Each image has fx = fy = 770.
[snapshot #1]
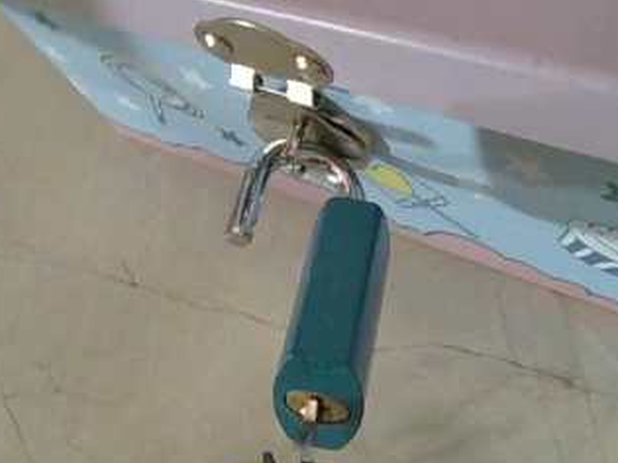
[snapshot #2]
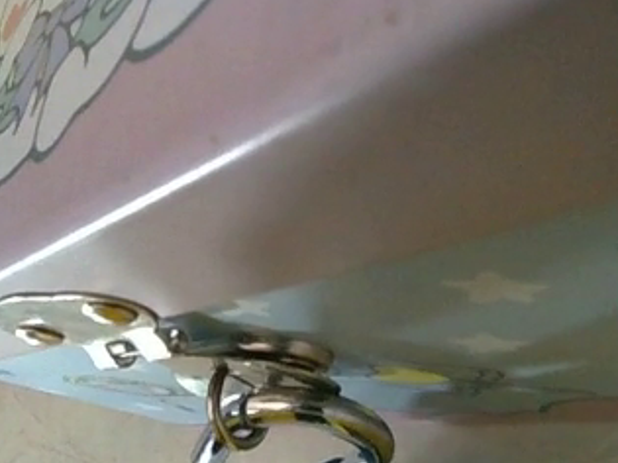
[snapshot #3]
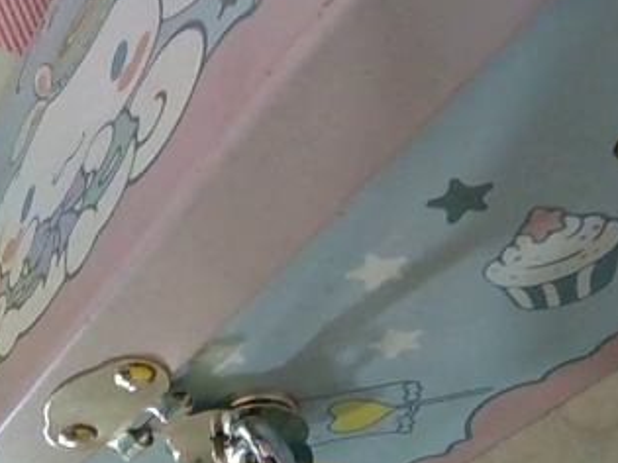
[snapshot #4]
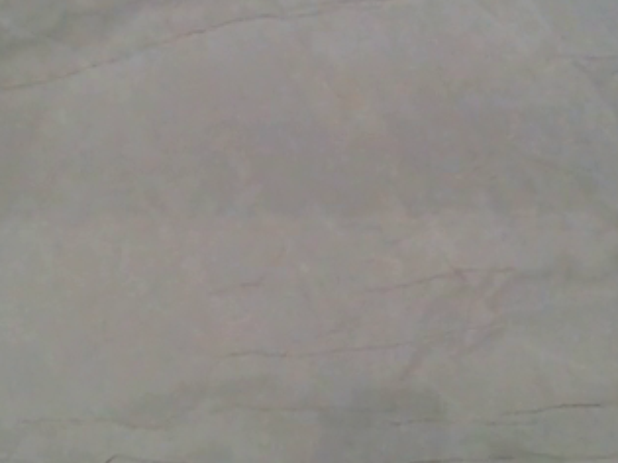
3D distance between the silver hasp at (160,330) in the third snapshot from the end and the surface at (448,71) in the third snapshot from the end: 0.05 metres
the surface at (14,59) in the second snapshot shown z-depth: 0.09 metres
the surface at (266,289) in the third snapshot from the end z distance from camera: 0.06 metres
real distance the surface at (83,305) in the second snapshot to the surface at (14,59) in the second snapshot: 0.04 metres
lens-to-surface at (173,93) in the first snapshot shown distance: 0.15 metres
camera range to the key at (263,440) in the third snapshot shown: 0.10 metres
